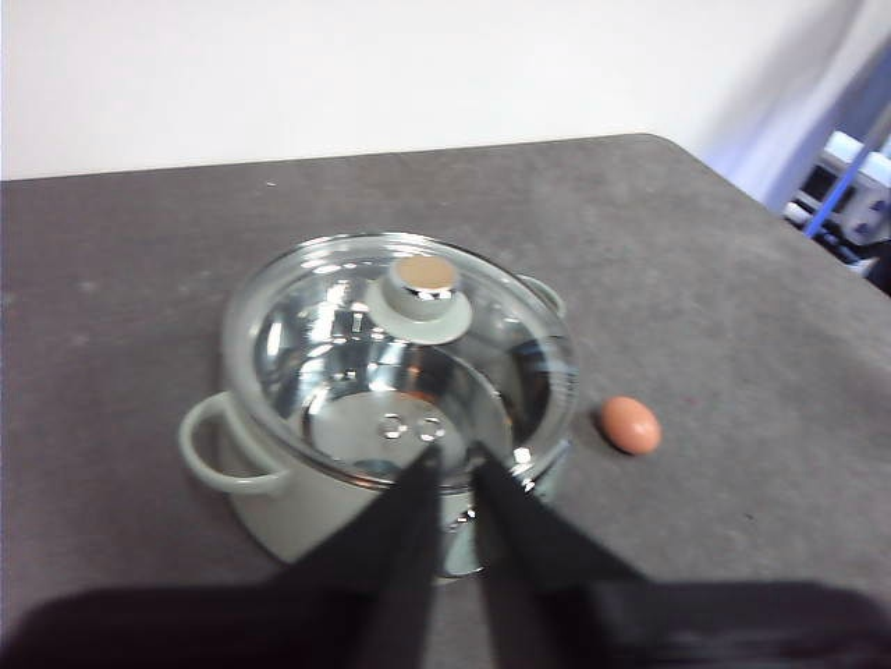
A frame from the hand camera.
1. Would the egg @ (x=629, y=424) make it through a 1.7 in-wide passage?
no
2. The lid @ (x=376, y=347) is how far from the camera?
20.4 in
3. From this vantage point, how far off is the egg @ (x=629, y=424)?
22.2 in
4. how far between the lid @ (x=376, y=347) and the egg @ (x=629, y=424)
9.2 in
